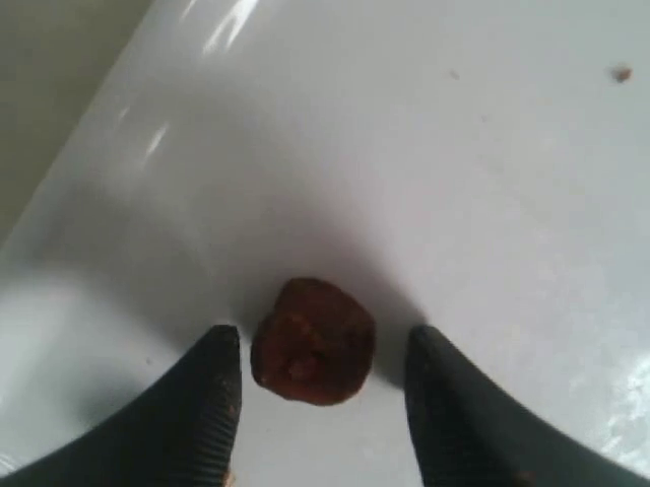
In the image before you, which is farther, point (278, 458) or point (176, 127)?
point (278, 458)

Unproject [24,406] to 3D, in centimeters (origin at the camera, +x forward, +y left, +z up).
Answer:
(13.9, 8.2, -5.0)

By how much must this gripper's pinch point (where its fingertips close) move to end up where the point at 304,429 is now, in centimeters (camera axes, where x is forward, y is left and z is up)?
(1.4, 0.5, -2.3)

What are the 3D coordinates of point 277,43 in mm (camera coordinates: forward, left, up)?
(111, 10, 40)

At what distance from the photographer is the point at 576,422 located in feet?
0.42

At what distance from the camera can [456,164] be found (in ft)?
0.38

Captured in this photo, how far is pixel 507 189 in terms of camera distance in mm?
115

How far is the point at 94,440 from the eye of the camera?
0.232 ft

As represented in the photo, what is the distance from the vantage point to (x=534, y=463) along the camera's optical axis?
0.07 metres

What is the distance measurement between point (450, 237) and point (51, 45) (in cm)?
10.4

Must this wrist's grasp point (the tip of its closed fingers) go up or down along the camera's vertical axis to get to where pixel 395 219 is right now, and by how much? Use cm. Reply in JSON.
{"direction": "up", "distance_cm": 3.3}

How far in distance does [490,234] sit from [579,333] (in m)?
0.03

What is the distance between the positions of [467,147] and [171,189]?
70mm

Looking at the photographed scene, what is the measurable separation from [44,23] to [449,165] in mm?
99

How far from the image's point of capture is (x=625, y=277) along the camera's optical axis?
0.387 feet

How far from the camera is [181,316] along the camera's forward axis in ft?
0.42

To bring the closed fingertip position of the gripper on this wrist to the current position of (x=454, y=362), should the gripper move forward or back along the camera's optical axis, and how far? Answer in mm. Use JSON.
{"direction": "back", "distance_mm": 22}

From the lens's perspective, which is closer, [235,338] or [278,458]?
[235,338]

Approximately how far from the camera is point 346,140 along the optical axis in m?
0.12

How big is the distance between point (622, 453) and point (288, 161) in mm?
113

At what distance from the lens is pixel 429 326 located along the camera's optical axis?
11.6 centimetres

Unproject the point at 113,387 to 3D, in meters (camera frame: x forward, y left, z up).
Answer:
(0.136, 0.056, -0.044)

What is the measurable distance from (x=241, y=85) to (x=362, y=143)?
0.099ft

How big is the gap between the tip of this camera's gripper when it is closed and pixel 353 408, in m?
0.02
